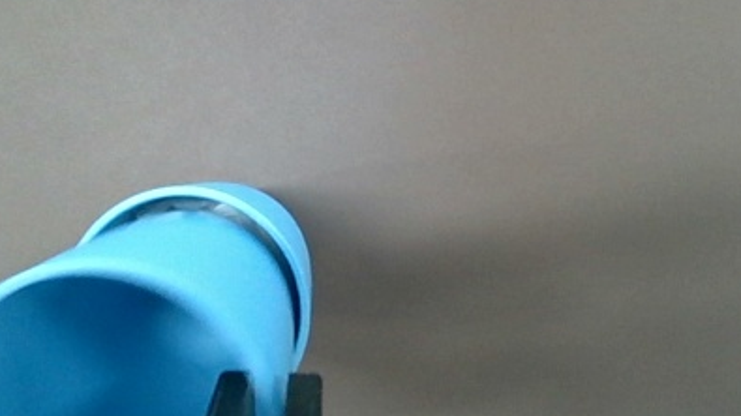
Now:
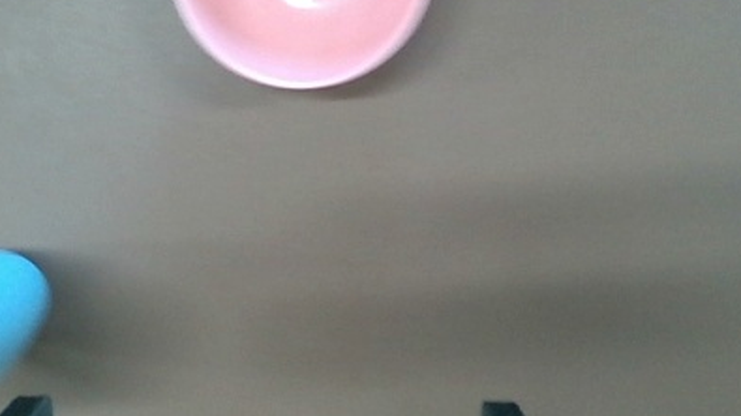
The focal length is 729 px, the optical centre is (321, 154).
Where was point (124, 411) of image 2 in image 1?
[427, 395]
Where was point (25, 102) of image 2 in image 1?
out of view
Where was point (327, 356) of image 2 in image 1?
[705, 276]
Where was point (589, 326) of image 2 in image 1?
out of view
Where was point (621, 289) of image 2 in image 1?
out of view
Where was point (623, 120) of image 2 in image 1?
out of view
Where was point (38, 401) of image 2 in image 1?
on the gripper
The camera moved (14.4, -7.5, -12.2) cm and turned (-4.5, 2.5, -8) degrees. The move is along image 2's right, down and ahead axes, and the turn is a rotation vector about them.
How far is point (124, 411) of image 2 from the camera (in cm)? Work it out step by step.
Match in image 1: (427, 395)
Lens distortion: small
With the camera's turn undone = (427, 395) rotated by (4.5, -2.5, 8) degrees = (363, 342)
Parallax in x = 363 − 124 = 239 px
Pixels from centre = 363 − 321 = 42 px
Depth = (focal length × move right − pixels from centre × move ahead) ÷ parallax = (729 × 14.4 − 42 × (-12.2)) ÷ 239 = (10497.6 − (-512.4)) ÷ 239 = 11010 ÷ 239 = 46.1 cm
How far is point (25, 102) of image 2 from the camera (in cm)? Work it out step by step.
Match in image 1: out of view, so can't triangulate
Estimated depth ≈ 44.4 cm
